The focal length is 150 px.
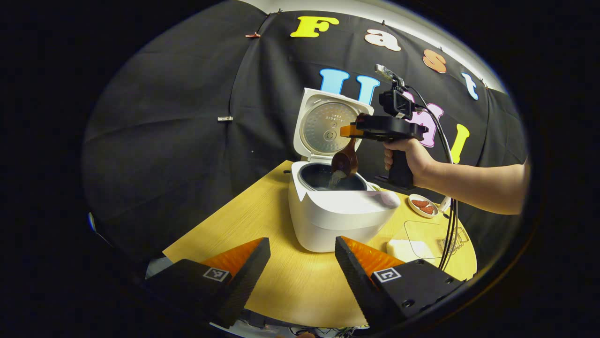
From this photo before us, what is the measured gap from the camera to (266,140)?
2.810 ft

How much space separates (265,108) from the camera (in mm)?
782

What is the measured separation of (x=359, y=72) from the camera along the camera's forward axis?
597mm

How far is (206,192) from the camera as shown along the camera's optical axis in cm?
80.1

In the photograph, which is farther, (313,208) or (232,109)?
(232,109)

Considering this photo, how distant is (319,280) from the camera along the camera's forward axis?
243mm

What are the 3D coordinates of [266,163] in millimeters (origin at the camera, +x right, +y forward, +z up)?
(-213, 921, 64)

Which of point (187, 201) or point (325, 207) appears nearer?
point (325, 207)

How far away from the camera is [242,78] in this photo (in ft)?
2.199

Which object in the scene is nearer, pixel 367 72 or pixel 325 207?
pixel 325 207

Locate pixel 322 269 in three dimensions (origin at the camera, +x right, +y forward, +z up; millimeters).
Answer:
(50, 273, -252)

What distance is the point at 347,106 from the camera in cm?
39.8

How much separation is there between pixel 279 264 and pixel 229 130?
0.833m

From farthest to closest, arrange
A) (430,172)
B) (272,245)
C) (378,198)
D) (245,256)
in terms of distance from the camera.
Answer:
(272,245)
(378,198)
(430,172)
(245,256)

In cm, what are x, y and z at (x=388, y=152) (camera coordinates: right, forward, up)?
(16.2, 24.1, 4.2)

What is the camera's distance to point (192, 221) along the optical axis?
2.393ft

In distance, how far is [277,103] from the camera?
2.493 ft

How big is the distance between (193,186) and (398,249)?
3.231ft

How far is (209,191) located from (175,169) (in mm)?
310

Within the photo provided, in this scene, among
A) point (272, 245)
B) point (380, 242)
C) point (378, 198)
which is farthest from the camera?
point (380, 242)

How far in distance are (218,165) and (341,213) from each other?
837mm

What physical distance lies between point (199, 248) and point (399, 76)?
1166 mm

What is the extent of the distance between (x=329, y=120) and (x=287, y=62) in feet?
2.031
